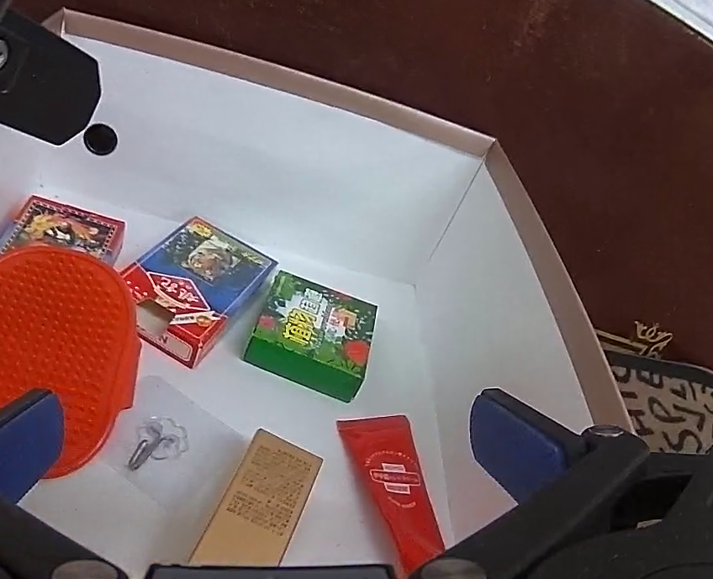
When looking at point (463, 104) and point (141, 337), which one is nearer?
point (141, 337)

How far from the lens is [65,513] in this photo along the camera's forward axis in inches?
8.56

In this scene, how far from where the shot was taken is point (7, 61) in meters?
0.09

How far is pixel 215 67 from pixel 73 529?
0.24 metres

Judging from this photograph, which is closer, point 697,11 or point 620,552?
point 620,552

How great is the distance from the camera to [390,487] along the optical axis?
0.28 metres

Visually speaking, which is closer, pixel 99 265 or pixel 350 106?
pixel 99 265

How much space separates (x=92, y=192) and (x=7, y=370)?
0.16 meters

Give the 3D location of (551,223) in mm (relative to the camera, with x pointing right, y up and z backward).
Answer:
(131, 42, -406)

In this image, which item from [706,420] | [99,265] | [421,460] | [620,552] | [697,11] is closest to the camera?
[620,552]

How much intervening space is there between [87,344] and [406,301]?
0.700ft

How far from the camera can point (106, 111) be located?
1.080 ft

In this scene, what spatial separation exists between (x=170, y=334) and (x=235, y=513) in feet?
0.34

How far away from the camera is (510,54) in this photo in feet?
1.11

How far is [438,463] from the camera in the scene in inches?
12.48

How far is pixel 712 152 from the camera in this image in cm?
37.8

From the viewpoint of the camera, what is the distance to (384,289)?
408mm

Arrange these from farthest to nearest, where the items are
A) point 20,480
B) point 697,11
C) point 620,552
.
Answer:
point 697,11 → point 20,480 → point 620,552

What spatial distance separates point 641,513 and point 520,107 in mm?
311

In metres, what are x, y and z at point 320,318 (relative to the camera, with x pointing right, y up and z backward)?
(-0.019, -0.015, -0.335)

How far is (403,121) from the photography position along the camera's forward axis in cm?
34.7

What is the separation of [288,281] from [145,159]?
0.11 metres

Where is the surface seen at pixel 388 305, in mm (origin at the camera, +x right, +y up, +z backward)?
(21, -10, -398)
